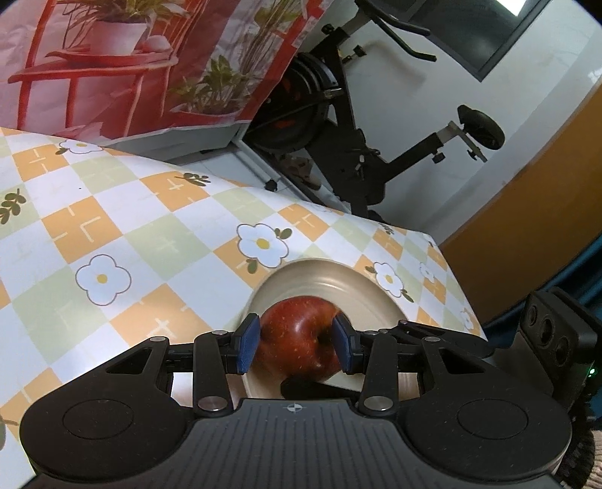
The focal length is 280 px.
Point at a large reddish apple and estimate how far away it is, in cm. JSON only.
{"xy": [295, 343], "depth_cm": 14.1}
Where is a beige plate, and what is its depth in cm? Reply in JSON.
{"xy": [367, 304], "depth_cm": 28.3}
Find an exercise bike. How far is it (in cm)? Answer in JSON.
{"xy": [291, 121], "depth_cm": 113.9}
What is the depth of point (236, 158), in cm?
124.8
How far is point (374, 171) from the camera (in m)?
1.059
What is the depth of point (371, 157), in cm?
87.3
